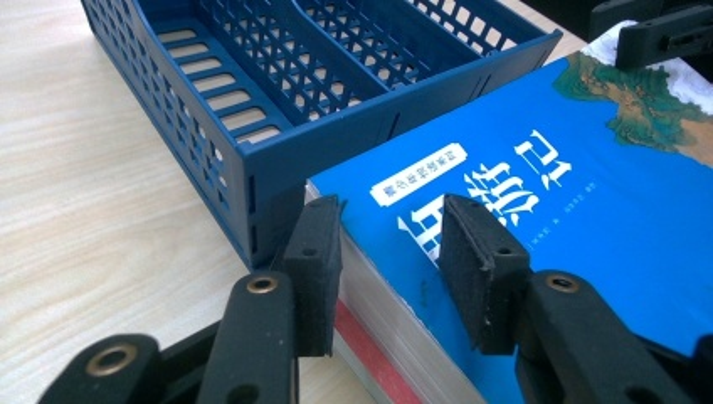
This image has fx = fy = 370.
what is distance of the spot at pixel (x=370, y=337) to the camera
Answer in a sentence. The distance from the camera to the spot at pixel (x=370, y=337) is 0.126m.
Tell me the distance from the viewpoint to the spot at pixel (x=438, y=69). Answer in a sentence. Seen from the camera, the spot at pixel (x=438, y=69) lies at a depth of 0.270m.
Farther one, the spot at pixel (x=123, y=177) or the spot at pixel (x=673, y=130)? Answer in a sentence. Comparing the spot at pixel (x=123, y=177) with the spot at pixel (x=673, y=130), the object at greater depth is the spot at pixel (x=123, y=177).
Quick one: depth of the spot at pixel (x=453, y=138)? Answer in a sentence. The range from the camera to the spot at pixel (x=453, y=138) is 0.144m.
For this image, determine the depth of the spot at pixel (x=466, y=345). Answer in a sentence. The range from the camera to the spot at pixel (x=466, y=345) is 0.086m.
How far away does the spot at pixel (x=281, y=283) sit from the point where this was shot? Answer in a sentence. The estimated depth of the spot at pixel (x=281, y=283) from the camera is 0.066m.
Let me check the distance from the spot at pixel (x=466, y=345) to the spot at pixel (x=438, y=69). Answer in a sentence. The distance separating the spot at pixel (x=466, y=345) and the spot at pixel (x=438, y=69) is roughly 0.228m.
